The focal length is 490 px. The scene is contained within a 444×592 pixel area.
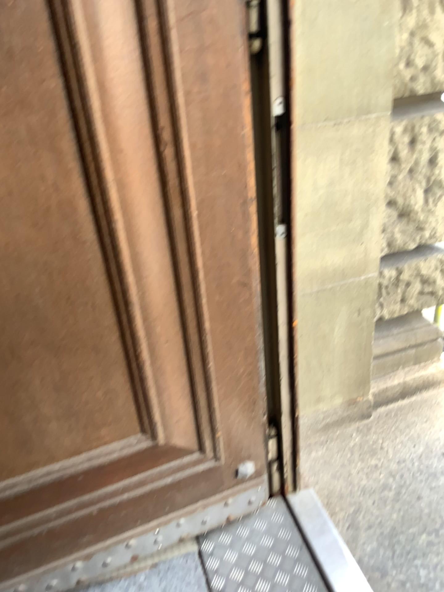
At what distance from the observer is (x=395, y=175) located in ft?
5.15

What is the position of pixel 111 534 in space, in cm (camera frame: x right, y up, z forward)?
(-31, -67, 137)

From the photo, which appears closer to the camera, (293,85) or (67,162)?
(67,162)

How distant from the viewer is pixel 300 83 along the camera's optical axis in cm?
124

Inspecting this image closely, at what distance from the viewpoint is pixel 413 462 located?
5.61 ft

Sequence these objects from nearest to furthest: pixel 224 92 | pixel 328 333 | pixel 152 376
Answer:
pixel 224 92
pixel 152 376
pixel 328 333

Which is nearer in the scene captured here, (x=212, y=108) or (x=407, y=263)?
(x=212, y=108)

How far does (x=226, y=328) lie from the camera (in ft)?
4.10

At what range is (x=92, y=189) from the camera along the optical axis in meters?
0.96

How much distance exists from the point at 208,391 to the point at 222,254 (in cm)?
38

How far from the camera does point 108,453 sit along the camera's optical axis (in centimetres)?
126

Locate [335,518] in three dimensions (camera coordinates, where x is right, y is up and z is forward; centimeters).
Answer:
(36, -71, 155)

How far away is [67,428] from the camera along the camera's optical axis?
1.18 m

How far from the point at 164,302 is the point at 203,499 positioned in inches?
26.7

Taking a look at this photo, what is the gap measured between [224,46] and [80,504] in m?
1.16

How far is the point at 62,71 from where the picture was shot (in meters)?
0.87

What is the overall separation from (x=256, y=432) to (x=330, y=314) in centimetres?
47

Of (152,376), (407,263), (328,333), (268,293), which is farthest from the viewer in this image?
(407,263)

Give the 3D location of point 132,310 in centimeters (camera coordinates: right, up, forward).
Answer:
(-21, -4, 111)

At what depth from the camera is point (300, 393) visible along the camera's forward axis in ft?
5.69

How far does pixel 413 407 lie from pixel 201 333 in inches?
46.0

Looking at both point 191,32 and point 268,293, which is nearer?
point 191,32

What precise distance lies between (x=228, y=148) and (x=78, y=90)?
329 mm
